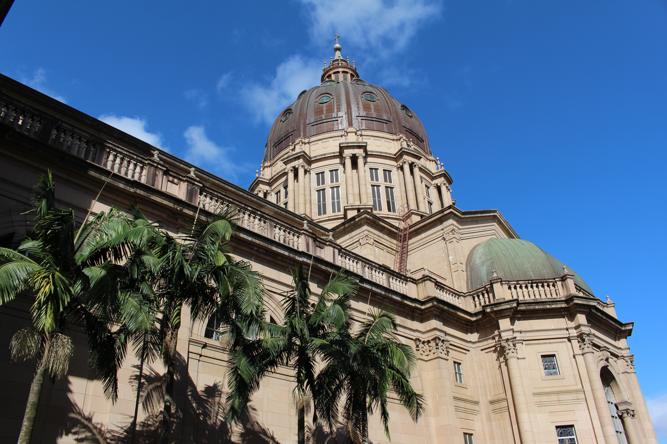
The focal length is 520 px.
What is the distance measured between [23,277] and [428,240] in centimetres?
2422

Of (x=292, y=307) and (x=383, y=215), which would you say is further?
(x=383, y=215)

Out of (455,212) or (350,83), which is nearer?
(455,212)

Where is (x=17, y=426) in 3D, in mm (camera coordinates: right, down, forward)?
(-6486, 4211, 10641)

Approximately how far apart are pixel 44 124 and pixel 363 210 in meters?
21.6

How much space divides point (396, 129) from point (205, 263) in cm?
3703

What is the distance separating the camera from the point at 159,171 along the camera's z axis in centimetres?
1612

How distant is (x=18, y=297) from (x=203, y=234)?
4.56m

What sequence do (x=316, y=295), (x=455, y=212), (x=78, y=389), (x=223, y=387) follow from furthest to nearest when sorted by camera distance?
(x=455, y=212)
(x=316, y=295)
(x=223, y=387)
(x=78, y=389)

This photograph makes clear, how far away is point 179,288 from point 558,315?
1901 centimetres

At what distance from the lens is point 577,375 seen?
73.3 feet

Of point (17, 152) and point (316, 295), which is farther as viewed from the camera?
point (316, 295)

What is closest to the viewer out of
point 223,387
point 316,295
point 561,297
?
point 223,387

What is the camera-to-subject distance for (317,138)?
44594mm

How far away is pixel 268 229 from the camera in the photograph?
18281 millimetres

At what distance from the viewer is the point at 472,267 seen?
2766 cm

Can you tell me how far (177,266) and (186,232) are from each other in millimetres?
5140

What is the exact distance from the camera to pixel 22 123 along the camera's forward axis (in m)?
13.5

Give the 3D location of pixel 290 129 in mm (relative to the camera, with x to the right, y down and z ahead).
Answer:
(-3845, -8370, 46844)

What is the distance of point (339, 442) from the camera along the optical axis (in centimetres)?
1677

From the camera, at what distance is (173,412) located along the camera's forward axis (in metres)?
13.0

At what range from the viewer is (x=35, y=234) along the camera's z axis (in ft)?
33.7

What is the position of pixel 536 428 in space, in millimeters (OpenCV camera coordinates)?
(8363, 8512, 21375)
